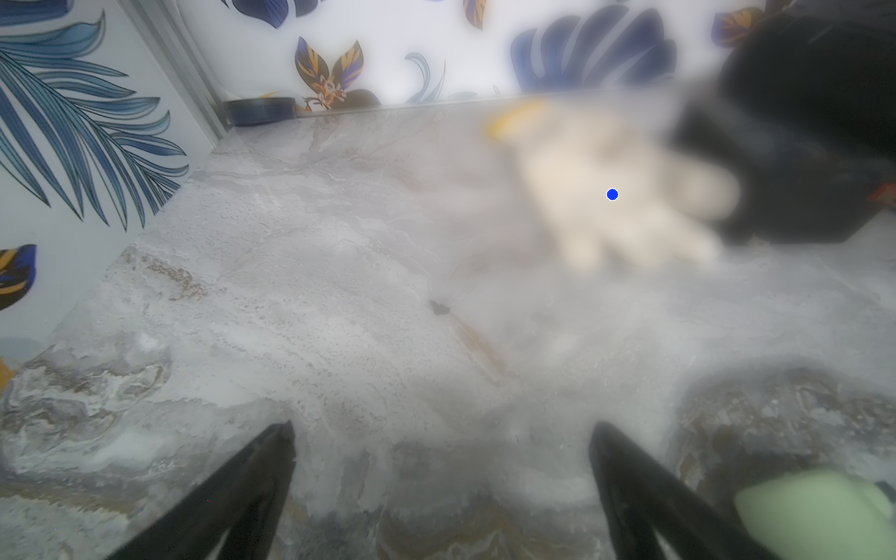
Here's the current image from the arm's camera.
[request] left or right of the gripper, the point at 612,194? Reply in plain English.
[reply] Right, I think.
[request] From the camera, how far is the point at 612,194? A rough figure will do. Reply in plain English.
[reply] Maybe 230 millimeters.
